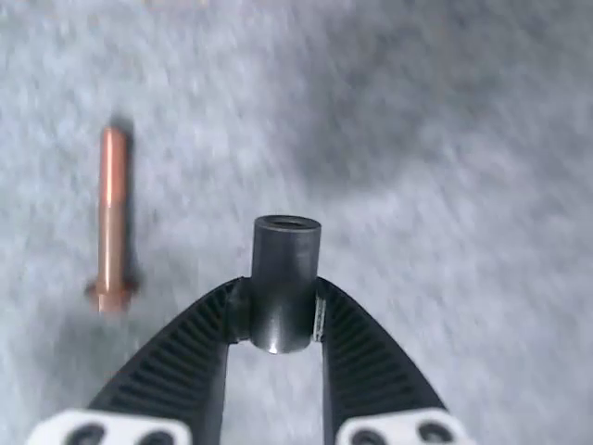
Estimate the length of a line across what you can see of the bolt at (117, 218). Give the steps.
True size ≈ 6.7 cm
Opposite edges: (108, 311), (125, 140)
Size in pixels = √((125 - 108)² + (311 - 140)²) = 172 px
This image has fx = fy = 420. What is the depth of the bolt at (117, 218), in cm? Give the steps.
Depth = focal length × true size / size in pixels = 420 × 6.7 / 172 = 16.4 cm
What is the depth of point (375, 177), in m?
0.15
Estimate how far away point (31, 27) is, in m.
0.14
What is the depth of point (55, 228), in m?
0.17
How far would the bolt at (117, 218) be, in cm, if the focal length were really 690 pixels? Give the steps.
Depth = focal length × true size / size in pixels = 690 × 6.7 / 172 = 26.9 cm
